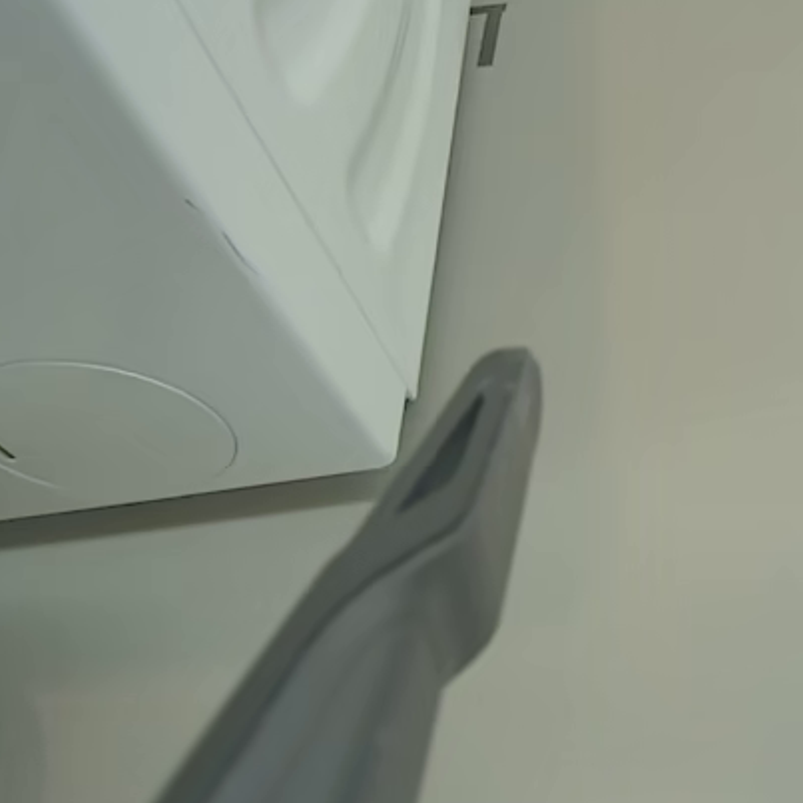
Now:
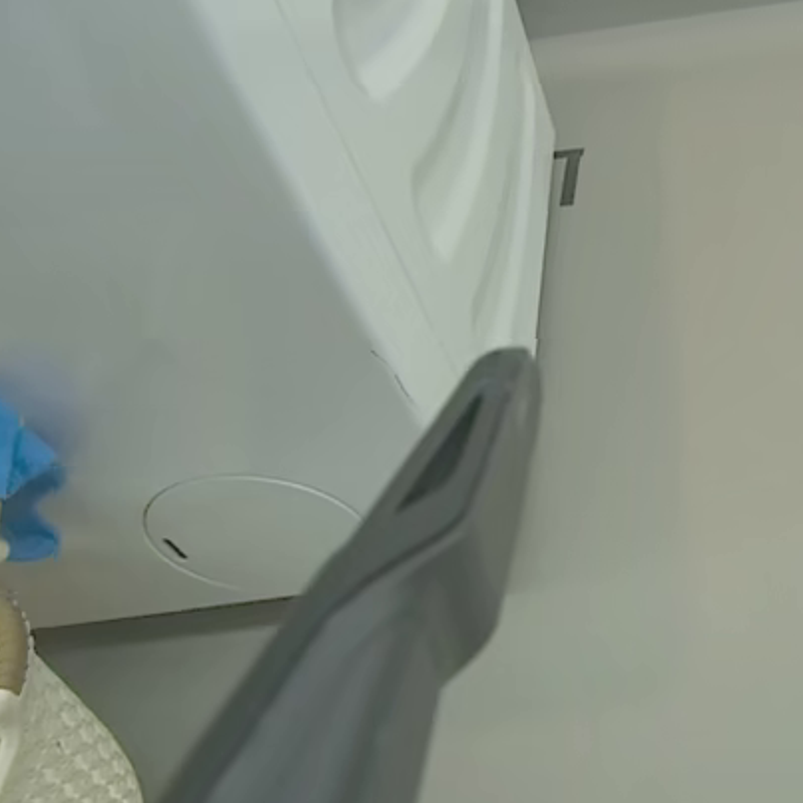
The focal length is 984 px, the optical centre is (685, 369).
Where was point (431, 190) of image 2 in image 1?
[288, 21]
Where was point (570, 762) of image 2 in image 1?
[464, 685]
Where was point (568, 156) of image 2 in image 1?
[488, 12]
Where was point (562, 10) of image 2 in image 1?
out of view
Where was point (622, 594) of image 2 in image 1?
[530, 498]
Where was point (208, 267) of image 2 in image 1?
out of view
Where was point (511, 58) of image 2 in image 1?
out of view
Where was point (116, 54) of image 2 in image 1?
out of view
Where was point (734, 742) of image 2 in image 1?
[648, 662]
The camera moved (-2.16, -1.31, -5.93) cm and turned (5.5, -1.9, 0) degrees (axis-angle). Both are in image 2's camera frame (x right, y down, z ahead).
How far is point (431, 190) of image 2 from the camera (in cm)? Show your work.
Same point in image 1: (288, 21)
Lens distortion: small
Without the rotation = (288, 21) rotated by (-5.5, 1.9, 0) degrees = (336, 128)
Parallax in x = 336 − 431 = -95 px
Pixels from centre = 336 − 685 = -349 px
Depth = (focal length × move right − pixels from centre × move ahead) ÷ parallax = (984 × (-2.16) − (-349) × (-5.93)) ÷ (-95) = (-2125.44 − 2069.57) ÷ (-95) = -4195.01 ÷ (-95) = 44.2 cm
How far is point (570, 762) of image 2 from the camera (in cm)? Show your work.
Same point in image 1: (464, 685)
Lens distortion: small
Without the rotation = (464, 685) rotated by (-5.5, 1.9, 0) degrees = (491, 790)
Parallax in x = 491 − 570 = -79 px
Pixels from centre = 491 − 685 = -194 px
Depth = (focal length × move right − pixels from centre × move ahead) ÷ parallax = (984 × (-2.16) − (-194) × (-5.93)) ÷ (-79) = (-2125.44 − 1150.42) ÷ (-79) = -3275.86 ÷ (-79) = 41.5 cm
